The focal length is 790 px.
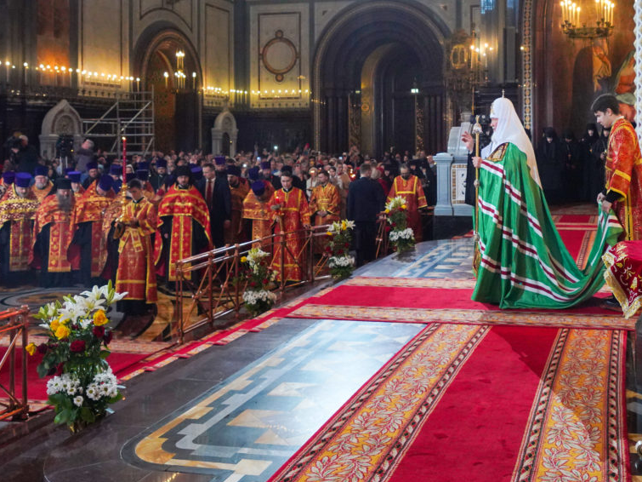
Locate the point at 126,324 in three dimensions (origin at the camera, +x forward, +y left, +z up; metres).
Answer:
(9.74, 2.13, -0.88)

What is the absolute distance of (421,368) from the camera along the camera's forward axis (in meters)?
5.71

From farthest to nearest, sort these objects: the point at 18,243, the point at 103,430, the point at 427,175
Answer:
the point at 427,175 > the point at 18,243 > the point at 103,430

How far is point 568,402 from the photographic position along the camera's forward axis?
16.0 ft

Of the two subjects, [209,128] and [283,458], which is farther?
[209,128]

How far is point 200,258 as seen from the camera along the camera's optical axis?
7.88 m

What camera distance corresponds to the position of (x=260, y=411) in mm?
5151

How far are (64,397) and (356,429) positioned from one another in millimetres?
1825

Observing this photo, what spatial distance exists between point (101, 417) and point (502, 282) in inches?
147

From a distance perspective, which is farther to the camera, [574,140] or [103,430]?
[574,140]

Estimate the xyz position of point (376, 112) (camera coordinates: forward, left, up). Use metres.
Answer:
(26.86, -1.97, 4.43)

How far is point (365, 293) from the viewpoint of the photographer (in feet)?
28.2

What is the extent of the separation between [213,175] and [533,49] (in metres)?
6.08

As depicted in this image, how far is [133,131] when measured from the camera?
21.2 metres

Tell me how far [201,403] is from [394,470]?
1706 mm

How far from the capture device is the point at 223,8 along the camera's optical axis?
25.0 m

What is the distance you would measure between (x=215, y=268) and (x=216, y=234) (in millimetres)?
2995

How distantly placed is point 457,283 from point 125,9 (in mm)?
14823

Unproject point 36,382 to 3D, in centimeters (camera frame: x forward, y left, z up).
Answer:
(729, 228, -112)

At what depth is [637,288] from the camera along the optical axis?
379cm

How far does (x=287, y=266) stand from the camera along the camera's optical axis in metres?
11.6

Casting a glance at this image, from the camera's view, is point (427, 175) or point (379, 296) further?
point (427, 175)

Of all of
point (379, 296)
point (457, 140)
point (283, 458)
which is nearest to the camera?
point (283, 458)
